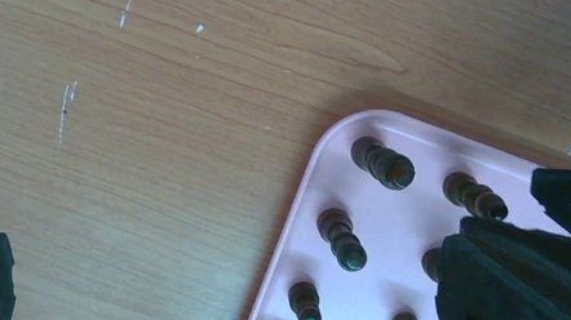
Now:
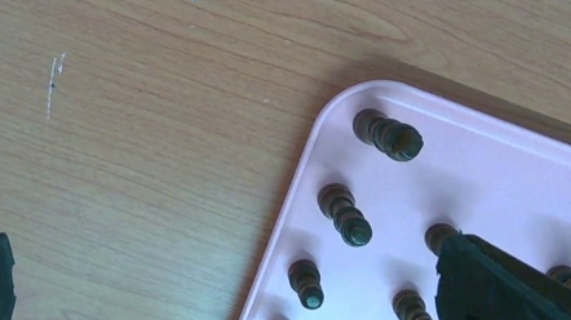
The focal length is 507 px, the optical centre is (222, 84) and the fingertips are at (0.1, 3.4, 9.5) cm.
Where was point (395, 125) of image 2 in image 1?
[389, 155]
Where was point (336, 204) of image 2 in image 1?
[334, 229]
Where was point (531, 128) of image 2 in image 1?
[524, 156]
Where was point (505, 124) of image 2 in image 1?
[499, 152]
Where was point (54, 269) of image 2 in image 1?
[64, 287]
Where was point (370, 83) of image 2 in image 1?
[367, 112]
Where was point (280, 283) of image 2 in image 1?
[281, 304]
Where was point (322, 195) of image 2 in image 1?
[321, 220]
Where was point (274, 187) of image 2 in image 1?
[275, 211]
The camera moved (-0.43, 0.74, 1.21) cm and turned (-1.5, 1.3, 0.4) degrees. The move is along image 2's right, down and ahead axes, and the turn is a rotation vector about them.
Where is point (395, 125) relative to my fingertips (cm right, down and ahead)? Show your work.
In image 1: (389, 155)
Lens distortion: small
With the camera's turn undone = (389, 155) rotated by (1.5, -1.3, -0.4) degrees = (376, 140)
Shift in x = 376 − 395 = -19 px
Pixels from centre = 376 − 222 = 154 px
Depth = (focal length × move right − pixels from centre × move ahead) / shift = (507 × (-0.43) − 154 × 1.21) / (-19) = (-218.01 − 186.34) / (-19) = -404.35 / (-19) = 21.3 cm
Right of the camera = (x − centre x) × depth / focal length = (395 − 222) × 21.3 / 507 = 7.3 cm
Down from the camera = (y − centre y) × depth / focal length = (125 − 84) × 21.3 / 507 = 1.7 cm
From the fingertips = (right, down, depth) − fingertips = (7.3, 1.7, 21.3) − (0.1, 3.4, 9.5) = (7.2, -1.7, 11.8) cm
Between the fingers? no
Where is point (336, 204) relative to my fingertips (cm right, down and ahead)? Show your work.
In image 1: (334, 229)
Lens distortion: small
With the camera's turn undone = (334, 229) rotated by (1.5, -1.3, -0.4) degrees = (322, 213)
Shift in x = 322 − 336 = -14 px
Pixels from centre = 322 − 222 = 100 px
Depth = (focal length × move right − pixels from centre × move ahead) / shift = (507 × (-0.43) − 100 × 1.21) / (-14) = (-218.01 − 121) / (-14) = -339.01 / (-14) = 24.2 cm
Right of the camera = (x − centre x) × depth / focal length = (336 − 222) × 24.2 / 507 = 5.4 cm
Down from the camera = (y − centre y) × depth / focal length = (204 − 84) × 24.2 / 507 = 5.7 cm
From the fingertips = (right, down, depth) − fingertips = (5.4, 5.7, 24.2) − (0.1, 3.4, 9.5) = (5.3, 2.3, 14.7) cm
Between the fingers? no
